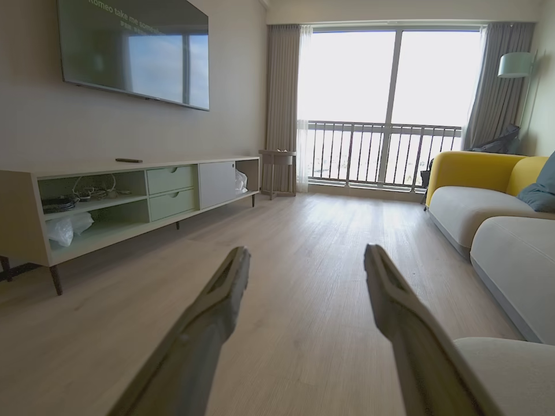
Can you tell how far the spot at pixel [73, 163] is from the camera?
Around 1414 mm
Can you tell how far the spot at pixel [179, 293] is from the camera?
Around 1250 mm
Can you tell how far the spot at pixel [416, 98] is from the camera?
Around 3233 mm
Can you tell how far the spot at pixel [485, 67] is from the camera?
Around 2755 mm
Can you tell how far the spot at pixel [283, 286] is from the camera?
Around 1306 mm
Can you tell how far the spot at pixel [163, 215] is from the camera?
Around 1697 mm
